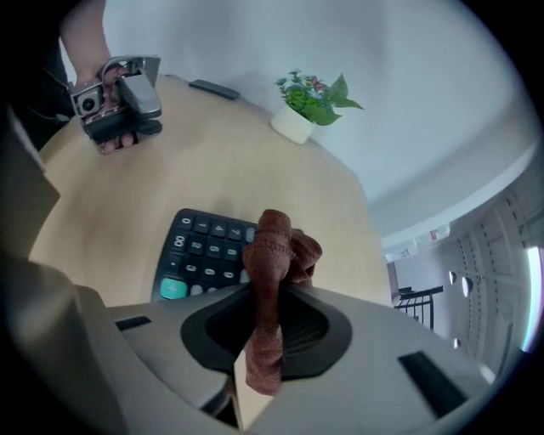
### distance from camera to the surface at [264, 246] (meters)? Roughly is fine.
Roughly 0.10 m.

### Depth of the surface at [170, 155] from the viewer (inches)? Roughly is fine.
Depth: 6 in.

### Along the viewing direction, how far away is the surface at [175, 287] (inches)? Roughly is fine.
The camera is 3 in from the surface at [175, 287].

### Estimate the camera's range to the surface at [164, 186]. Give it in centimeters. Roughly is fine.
Roughly 13 cm from the viewpoint.

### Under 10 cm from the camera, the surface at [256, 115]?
no

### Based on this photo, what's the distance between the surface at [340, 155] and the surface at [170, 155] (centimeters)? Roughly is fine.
Around 63 cm.

